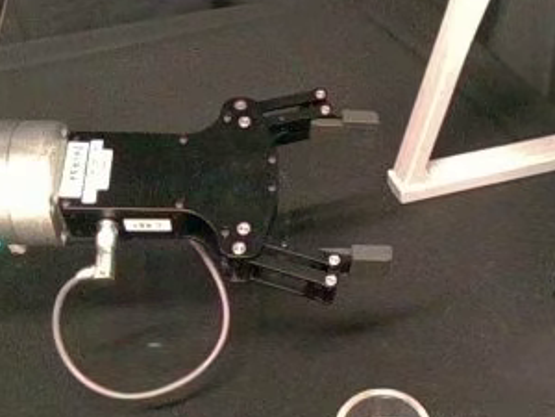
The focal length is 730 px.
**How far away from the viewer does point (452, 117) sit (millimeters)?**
about 579 millimeters

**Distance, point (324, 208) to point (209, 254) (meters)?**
about 0.152 meters

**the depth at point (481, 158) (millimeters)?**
about 515 millimeters

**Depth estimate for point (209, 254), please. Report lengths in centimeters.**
about 36.3 centimeters

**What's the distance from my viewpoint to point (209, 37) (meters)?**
about 0.705 meters

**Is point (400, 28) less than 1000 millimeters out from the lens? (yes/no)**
yes

